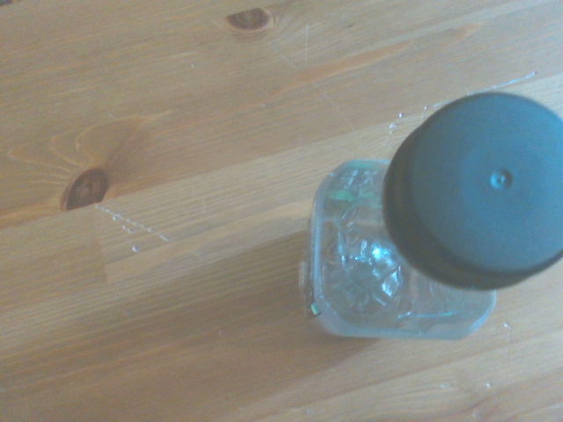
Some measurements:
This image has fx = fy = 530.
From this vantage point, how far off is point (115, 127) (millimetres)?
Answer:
320 mm
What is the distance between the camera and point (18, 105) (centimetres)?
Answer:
32.3 cm
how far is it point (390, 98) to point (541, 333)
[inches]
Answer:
6.2 in
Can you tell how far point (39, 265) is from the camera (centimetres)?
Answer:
30.4 cm
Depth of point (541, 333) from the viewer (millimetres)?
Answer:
293 mm
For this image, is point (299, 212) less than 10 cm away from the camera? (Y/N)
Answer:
N
